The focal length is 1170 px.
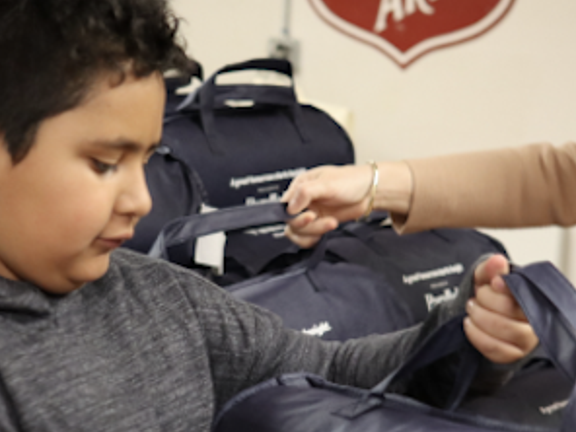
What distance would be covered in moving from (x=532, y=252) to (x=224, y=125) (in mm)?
2232

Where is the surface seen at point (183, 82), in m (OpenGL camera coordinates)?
(-0.21, 0.27, -2.33)

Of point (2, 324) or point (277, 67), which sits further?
point (277, 67)

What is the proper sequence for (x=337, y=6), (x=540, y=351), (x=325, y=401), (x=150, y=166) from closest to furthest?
(x=325, y=401)
(x=540, y=351)
(x=150, y=166)
(x=337, y=6)

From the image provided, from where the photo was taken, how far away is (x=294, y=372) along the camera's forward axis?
1159mm

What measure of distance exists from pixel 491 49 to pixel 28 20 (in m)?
3.42

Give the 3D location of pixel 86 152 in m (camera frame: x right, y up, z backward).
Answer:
(-0.16, 0.05, -0.90)

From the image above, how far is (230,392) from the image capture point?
3.68ft

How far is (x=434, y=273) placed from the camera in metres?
1.92

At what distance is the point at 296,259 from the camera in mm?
1787

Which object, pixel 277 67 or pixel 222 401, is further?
pixel 277 67

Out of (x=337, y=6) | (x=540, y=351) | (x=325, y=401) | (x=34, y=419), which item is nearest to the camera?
(x=34, y=419)

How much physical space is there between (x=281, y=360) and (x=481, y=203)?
696 millimetres

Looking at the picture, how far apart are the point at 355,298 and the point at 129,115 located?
0.85 meters

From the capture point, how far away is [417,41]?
14.0 feet

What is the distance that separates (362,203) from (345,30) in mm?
2785

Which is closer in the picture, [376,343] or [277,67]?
[376,343]

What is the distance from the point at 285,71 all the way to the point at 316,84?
2.26m

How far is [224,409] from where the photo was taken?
106 centimetres

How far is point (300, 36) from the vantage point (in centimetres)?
442

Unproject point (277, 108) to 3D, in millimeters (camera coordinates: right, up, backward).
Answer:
(-22, 210, -2293)

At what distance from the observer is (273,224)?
6.22ft

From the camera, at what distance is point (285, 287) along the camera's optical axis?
5.39 ft
